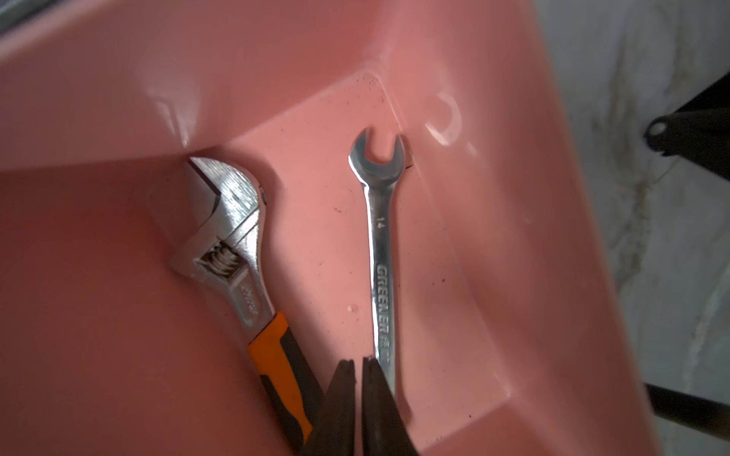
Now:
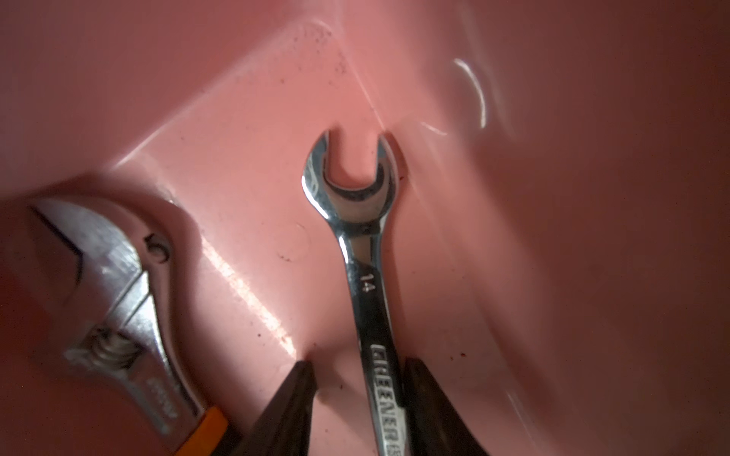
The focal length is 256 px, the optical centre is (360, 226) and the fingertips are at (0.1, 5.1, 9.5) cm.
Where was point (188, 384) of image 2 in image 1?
[266, 292]
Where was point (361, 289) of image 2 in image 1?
[376, 226]
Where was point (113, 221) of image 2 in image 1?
[241, 173]
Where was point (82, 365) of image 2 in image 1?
[202, 271]
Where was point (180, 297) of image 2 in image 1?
[266, 233]
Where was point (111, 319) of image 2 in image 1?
[230, 238]
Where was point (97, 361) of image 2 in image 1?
[212, 270]
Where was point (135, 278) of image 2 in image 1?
[253, 210]
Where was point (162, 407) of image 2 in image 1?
[248, 306]
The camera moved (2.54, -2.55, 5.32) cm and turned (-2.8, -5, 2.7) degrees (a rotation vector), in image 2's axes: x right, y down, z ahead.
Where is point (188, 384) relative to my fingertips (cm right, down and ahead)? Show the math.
Match in image 1: (266, 292)
Lens distortion: small
Corrected for the turn = (266, 292) rotated by (2.8, 5, -2.7) degrees = (294, 281)
Shift in x = 294 - 188 = 106 px
Pixels from centre = 294 - 360 = -66 px
Depth = (focal length × move right - pixels from centre × move ahead) / shift = (256 × 2.54 - (-66) × 5.32) / 106 = (650.24 - (-351.12)) / 106 = 1001.36 / 106 = 9.4 cm
Right of the camera ≈ -6.3 cm
Down from the camera ≈ 5.5 cm
Offset = (right, down, depth) - fingertips = (-6.3, 5.5, 9.4) - (0.1, 5.1, 9.5) = (-6.4, 0.4, -0.1) cm
Between the fingers? no
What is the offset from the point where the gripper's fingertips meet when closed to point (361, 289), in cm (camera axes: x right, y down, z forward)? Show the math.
Match in image 1: (376, 226)
Lens distortion: small
Corrected for the turn = (376, 226) rotated by (2.8, 5, -2.7) degrees = (398, 212)
Shift in y = 212 - 289 = -77 px
Pixels from centre = 212 - 226 = -14 px
Depth = (focal length × move down - pixels from centre × move ahead) / shift = (256 × (-2.55) - (-14) × 5.32) / (-77) = (-652.8 - (-74.48)) / (-77) = -578.32 / (-77) = 7.5 cm
Right of the camera ≈ 0.1 cm
Down from the camera ≈ 1.7 cm
Offset = (right, down, depth) - fingertips = (0.1, 1.7, 7.5) - (0.1, 5.1, 9.5) = (0.0, -3.4, -2.0) cm
Between the fingers? no
